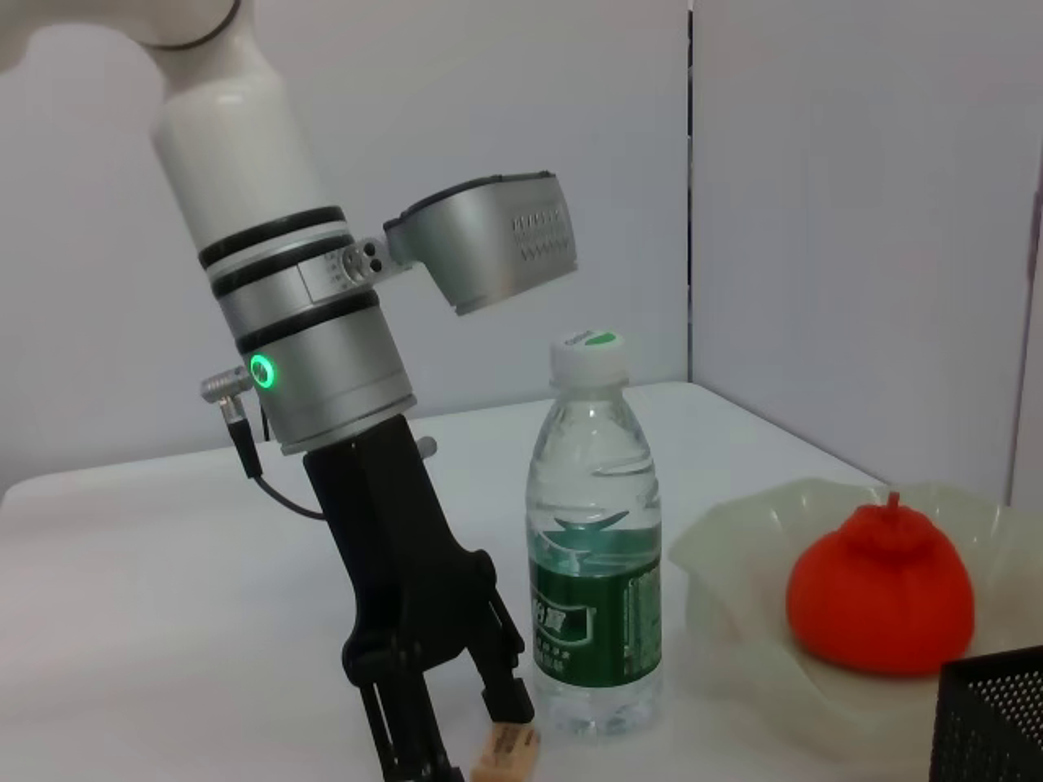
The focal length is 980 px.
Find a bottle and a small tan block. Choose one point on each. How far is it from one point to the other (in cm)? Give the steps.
Bottle: pixel (594, 553), depth ≈ 41.2 cm
Small tan block: pixel (507, 745), depth ≈ 42.0 cm
Gap in the image plane ≈ 9.0 cm
Depth gap = 42.0 - 41.2 = 0.8 cm
Distance = √(gap in the image plane² + depth gap²) = √(9.0² + 0.8²) = 9.0 cm
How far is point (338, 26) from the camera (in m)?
0.777
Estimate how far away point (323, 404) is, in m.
0.355
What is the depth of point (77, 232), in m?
0.768
